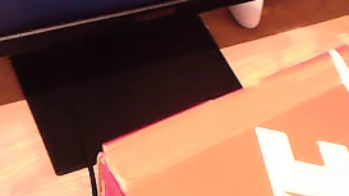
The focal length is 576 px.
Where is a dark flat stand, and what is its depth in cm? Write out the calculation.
Location: (115, 78)
Opposite edges: (35, 119), (216, 45)
Apparent size = sqrt((216 - 35)^2 + (119 - 45)^2) = 196 px
Real size ≈ 18.5 cm
Distance = focal length * real size / apparent size = 576 * 18.5 / 196 = 54.4 cm
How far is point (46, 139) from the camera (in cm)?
47.9
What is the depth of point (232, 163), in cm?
36.7
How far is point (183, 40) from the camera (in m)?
0.572
